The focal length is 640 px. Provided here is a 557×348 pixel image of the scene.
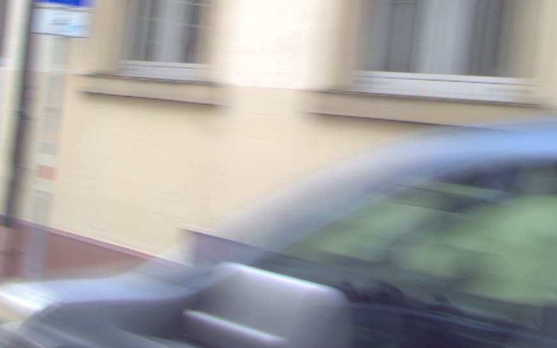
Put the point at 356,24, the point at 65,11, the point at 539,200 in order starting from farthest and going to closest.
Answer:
the point at 65,11
the point at 356,24
the point at 539,200

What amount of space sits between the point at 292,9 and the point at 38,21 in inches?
87.6

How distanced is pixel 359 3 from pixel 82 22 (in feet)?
7.81

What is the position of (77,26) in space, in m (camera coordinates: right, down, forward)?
(-1.62, -1.15, 5.14)

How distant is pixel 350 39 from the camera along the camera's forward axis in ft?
13.4

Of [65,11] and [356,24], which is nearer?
[356,24]

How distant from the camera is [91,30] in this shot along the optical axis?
5.45 m

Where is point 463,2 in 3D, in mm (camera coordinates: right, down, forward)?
(1086, -967, 3698)

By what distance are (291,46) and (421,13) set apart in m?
0.89

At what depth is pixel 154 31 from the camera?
5.30 meters

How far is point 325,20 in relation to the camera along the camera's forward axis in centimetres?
416

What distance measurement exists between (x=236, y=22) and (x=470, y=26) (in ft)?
5.47

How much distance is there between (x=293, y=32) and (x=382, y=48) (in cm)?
62

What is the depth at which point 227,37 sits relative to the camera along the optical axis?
4625 mm

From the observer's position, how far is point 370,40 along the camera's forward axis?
162 inches

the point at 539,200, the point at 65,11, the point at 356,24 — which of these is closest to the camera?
the point at 539,200

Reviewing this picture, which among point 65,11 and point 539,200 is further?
point 65,11

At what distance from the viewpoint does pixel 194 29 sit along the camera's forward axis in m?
5.05

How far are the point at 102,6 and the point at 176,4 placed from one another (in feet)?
2.29

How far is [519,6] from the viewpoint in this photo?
12.0 ft

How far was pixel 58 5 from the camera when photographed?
5192 mm

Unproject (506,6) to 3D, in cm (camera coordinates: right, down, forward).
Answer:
(133, -95, 368)
